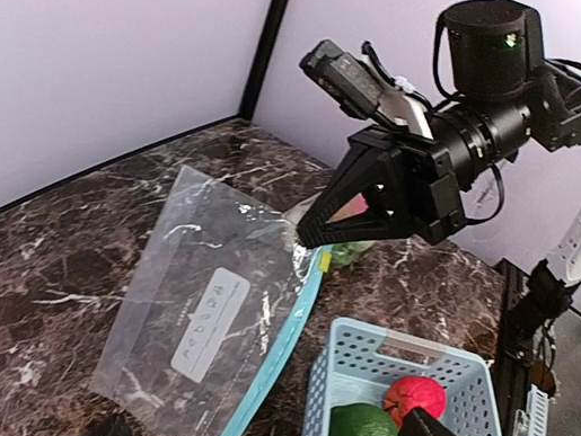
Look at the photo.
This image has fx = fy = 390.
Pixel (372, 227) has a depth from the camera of 26.9 cm.
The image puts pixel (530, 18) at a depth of 20.8 cm.
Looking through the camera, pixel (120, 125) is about 62.0 cm away.
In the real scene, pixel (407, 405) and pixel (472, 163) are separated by 25.7 cm, point to point.
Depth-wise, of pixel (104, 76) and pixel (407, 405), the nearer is pixel (407, 405).
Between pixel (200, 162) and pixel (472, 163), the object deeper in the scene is pixel (200, 162).
